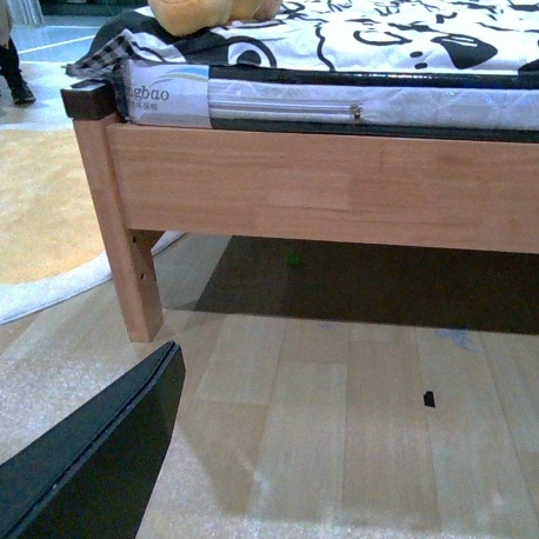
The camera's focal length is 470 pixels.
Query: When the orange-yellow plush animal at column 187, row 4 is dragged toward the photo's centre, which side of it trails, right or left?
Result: left
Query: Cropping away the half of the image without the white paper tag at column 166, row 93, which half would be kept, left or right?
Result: left
